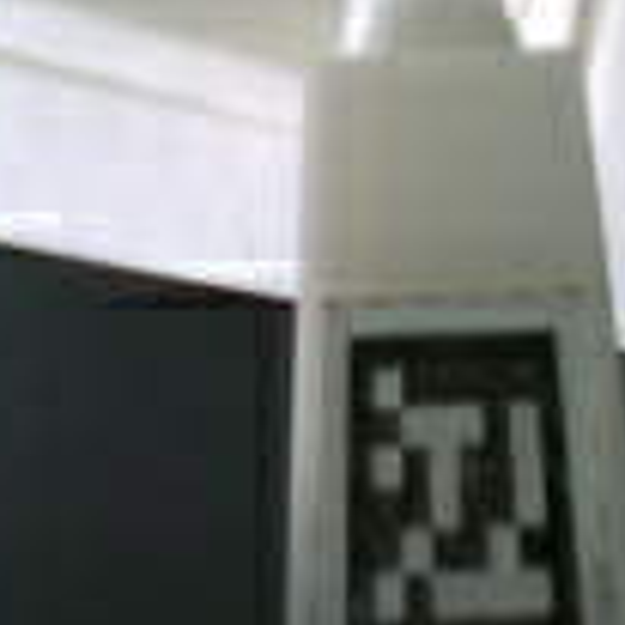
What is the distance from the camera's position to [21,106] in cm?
16.1

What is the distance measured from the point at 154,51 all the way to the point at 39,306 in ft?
0.208

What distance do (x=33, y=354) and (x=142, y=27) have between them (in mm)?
71

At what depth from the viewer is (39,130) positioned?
16.3 cm

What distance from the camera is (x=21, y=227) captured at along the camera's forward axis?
0.552 ft

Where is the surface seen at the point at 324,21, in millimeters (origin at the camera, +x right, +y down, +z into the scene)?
(2, -29, 170)

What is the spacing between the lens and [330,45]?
0.546 ft

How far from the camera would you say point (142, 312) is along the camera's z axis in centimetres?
21.0

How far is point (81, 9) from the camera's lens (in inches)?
6.16

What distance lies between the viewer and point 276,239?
170mm

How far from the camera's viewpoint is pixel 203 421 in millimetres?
220

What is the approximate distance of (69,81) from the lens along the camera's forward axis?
0.525ft

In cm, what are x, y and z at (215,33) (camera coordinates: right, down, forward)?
(-1.6, -2.6, 16.1)

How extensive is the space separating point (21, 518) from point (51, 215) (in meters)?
0.075

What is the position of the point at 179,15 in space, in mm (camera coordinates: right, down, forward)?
(-22, -27, 161)
